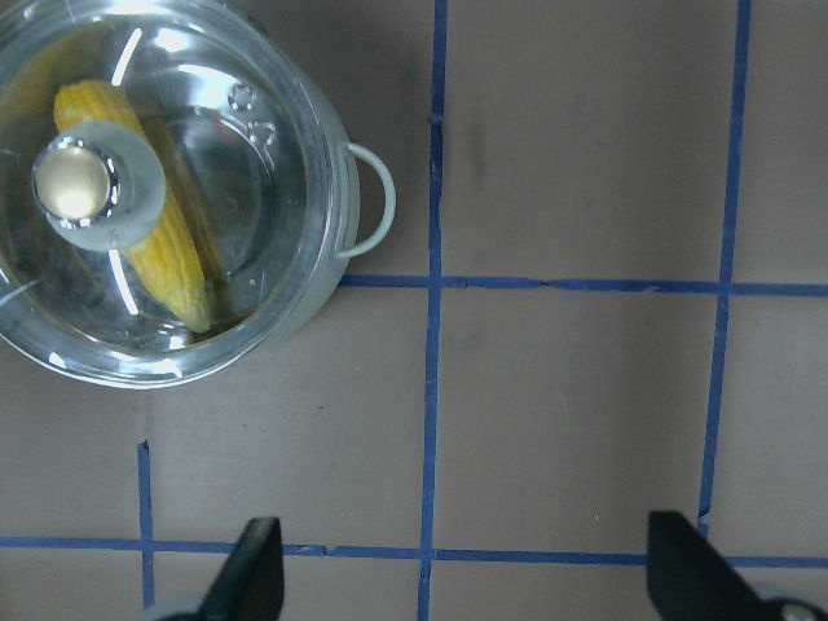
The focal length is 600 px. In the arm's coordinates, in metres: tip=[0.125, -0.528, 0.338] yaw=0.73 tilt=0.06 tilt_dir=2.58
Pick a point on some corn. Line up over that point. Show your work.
Corn: at (164, 261)
Spot straight below the gripper: (439, 359)
Error right in the image: about -0.184 m
Error up in the image: about 0.080 m
Image right, in the arm's axes = (cos(yaw), sin(yaw)) = (cos(0.73), sin(0.73)) = (0.745, 0.667)
Image up, in the arm's axes = (-sin(yaw), cos(yaw)) = (-0.667, 0.745)
Move = error right * image right + error up * image up = -0.184 * (0.745, 0.667) + 0.080 * (-0.667, 0.745) = (-0.190, -0.063) m
Target = tip + move = (0.125, -0.528) + (-0.190, -0.063) = (-0.065, -0.591) m
Distance to move = sqrt((-0.190)^2 + (-0.063)^2) = 0.200 m
Lined up before the move (within 0.02 m)? 0.200 >= 0.02, so no
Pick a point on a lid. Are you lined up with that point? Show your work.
Lid: at (122, 154)
Spot straight below the gripper: (439, 359)
Error right in the image: about -0.165 m
Error up in the image: about 0.133 m
Image right, in the arm's axes = (cos(yaw), sin(yaw)) = (cos(0.73), sin(0.73)) = (0.745, 0.667)
Image up, in the arm's axes = (-sin(yaw), cos(yaw)) = (-0.667, 0.745)
Move = error right * image right + error up * image up = -0.165 * (0.745, 0.667) + 0.133 * (-0.667, 0.745) = (-0.212, -0.011) m
Target = tip + move = (0.125, -0.528) + (-0.212, -0.011) = (-0.087, -0.539) m
Distance to move = sqrt((-0.212)^2 + (-0.011)^2) = 0.212 m
Lined up (within 0.02 m)? 0.212 >= 0.02, so no
